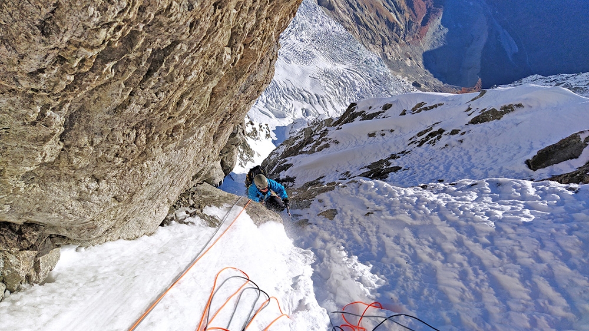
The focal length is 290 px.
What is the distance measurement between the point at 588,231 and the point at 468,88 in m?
80.8

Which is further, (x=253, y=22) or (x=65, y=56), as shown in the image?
(x=253, y=22)

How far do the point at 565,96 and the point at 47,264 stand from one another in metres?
23.5

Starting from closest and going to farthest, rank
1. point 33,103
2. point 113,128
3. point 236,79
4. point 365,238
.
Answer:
point 33,103 < point 113,128 < point 236,79 < point 365,238

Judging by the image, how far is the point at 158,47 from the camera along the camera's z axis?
3.33 meters

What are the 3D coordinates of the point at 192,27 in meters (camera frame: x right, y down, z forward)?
(-1.18, -1.58, 3.37)

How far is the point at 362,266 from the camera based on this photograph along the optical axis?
6.30 metres

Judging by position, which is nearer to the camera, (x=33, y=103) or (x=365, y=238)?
(x=33, y=103)

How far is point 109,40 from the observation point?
2.74 metres

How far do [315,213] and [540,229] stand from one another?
5643mm

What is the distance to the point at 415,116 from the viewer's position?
2148 cm

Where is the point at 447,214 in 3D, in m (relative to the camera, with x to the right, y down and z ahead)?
(3.65, 1.17, 6.96)

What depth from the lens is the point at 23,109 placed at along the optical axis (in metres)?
2.80

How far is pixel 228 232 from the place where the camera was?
6930mm

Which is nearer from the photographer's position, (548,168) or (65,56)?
(65,56)

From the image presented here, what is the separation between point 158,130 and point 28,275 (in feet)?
8.88

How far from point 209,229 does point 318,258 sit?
8.75ft

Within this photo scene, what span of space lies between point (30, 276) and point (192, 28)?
4.16 metres

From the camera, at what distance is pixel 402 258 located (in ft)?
20.4

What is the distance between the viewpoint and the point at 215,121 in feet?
22.1

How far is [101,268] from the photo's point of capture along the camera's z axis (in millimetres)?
4965

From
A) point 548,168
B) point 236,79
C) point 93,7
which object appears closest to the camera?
point 93,7

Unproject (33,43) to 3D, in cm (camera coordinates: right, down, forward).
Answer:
(-212, -99, 238)
